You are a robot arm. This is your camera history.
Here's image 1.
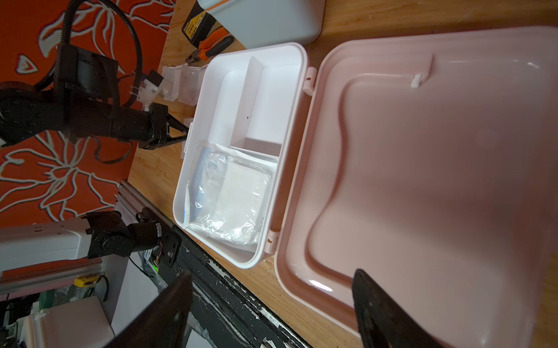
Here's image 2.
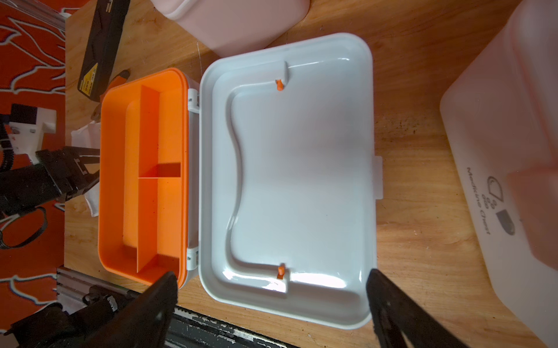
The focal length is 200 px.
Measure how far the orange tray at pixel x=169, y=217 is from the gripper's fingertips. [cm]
19.0
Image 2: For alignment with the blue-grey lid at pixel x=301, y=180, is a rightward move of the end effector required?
yes
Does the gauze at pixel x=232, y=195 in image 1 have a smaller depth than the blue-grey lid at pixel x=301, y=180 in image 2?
no
